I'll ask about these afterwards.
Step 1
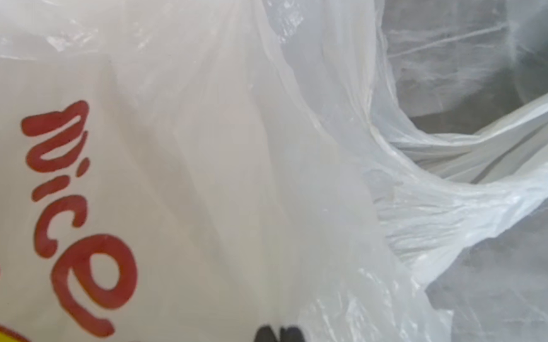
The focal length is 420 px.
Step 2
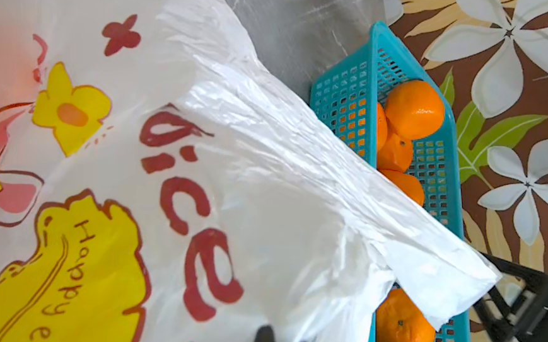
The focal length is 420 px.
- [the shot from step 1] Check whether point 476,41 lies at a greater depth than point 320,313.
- Yes.
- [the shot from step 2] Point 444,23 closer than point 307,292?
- No.
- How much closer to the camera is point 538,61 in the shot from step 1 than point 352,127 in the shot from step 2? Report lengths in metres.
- 0.261 m.
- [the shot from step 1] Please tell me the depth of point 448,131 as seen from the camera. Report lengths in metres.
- 0.171 m.
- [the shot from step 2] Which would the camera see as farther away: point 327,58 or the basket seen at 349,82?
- Point 327,58.
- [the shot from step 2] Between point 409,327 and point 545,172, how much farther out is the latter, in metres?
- 0.127 m.
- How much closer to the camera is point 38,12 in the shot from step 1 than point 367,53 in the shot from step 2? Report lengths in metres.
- 0.298 m.
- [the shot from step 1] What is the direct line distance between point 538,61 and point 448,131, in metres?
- 0.050 m.
